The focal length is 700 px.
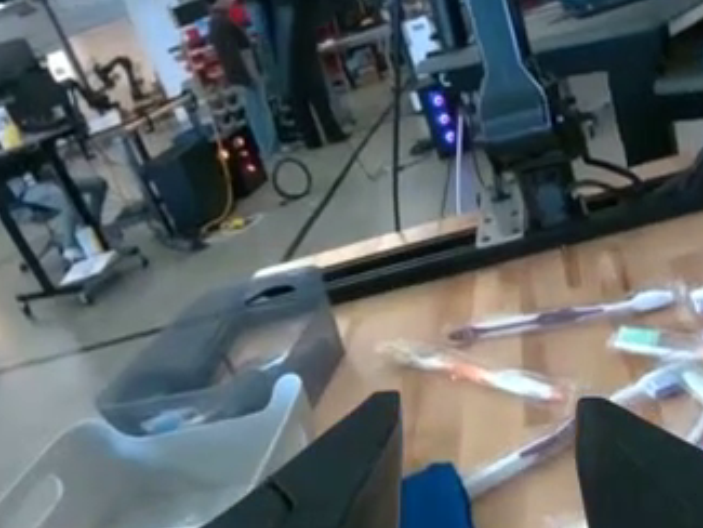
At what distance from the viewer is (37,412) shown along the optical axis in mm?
3175

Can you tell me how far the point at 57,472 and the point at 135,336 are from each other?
3104 millimetres

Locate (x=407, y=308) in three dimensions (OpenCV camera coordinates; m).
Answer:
(0.057, 0.044, 0.691)

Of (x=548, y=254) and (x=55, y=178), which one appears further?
(x=55, y=178)

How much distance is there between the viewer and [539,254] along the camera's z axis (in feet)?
2.273

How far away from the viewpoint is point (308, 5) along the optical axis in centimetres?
42.8

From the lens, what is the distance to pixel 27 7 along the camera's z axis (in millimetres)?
5165

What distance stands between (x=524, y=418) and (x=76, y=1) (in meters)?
5.480

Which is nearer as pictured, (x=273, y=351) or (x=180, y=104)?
(x=273, y=351)

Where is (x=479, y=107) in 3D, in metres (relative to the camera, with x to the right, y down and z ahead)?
(0.119, -0.144, 0.645)

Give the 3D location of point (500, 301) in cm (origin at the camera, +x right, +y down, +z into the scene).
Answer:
(13.8, 3.5, 63.2)

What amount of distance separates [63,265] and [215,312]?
13.127 feet

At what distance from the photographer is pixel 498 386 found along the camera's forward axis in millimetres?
509

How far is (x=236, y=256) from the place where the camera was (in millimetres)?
3996

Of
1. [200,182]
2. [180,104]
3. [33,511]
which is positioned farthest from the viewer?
[180,104]

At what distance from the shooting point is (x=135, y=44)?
528.9cm

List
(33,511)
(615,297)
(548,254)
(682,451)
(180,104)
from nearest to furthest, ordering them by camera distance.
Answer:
(682,451), (33,511), (615,297), (548,254), (180,104)

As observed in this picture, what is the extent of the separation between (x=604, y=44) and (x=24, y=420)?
2.974 metres

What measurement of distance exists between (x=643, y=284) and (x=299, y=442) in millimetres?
321

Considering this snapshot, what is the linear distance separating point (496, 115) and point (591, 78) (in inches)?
15.10

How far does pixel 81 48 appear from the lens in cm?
521.0

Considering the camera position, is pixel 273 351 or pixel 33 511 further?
pixel 273 351

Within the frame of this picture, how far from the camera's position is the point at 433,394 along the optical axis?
533mm
